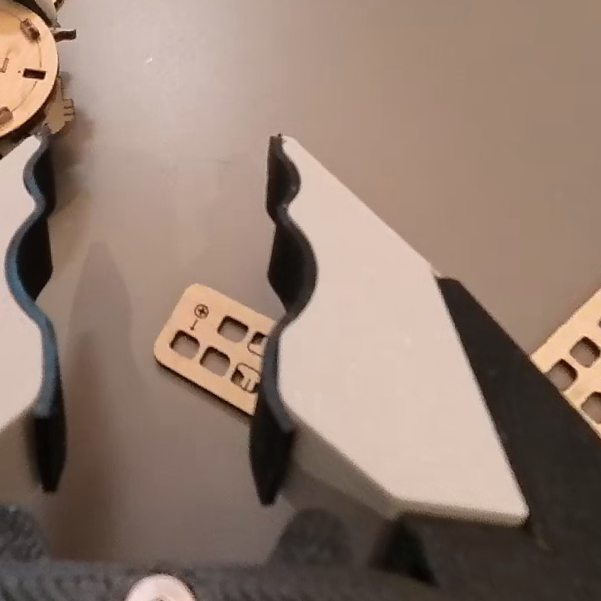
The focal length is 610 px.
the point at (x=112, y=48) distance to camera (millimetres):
198
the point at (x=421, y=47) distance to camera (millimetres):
212
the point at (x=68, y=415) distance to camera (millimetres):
159
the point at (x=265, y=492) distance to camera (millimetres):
158
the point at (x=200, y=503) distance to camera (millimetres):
158
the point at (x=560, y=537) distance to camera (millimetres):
71
